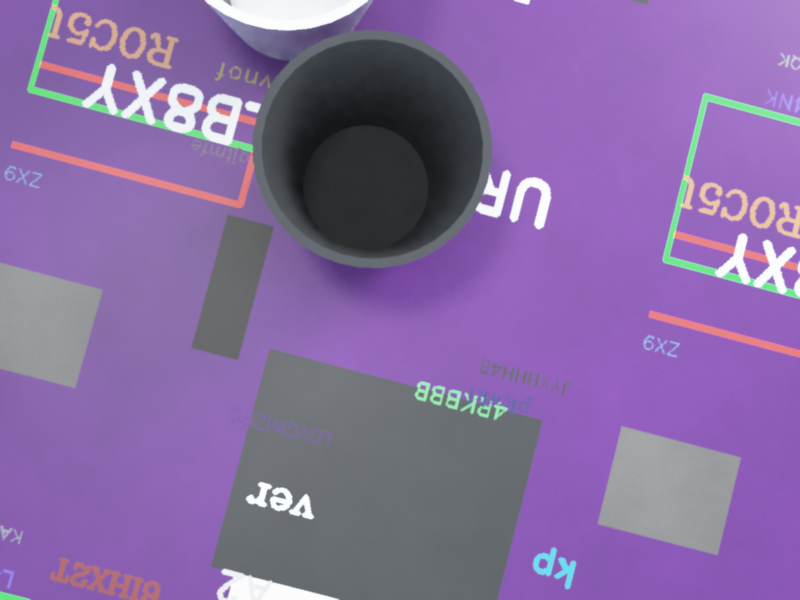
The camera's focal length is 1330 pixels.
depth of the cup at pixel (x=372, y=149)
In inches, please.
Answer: Somewhere near 19.9 inches.
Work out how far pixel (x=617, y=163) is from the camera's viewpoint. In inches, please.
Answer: Roughly 20.2 inches from the viewpoint.
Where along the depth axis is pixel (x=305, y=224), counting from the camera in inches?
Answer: 18.1 inches from the camera.
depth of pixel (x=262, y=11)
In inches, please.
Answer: It's about 19.9 inches away.
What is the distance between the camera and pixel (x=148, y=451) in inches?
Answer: Its depth is about 19.6 inches.
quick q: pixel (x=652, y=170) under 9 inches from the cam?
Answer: No
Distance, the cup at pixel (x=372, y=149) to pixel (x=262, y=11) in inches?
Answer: Estimated: 2.7 inches.
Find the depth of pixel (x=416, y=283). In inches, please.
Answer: 20.0 inches from the camera.
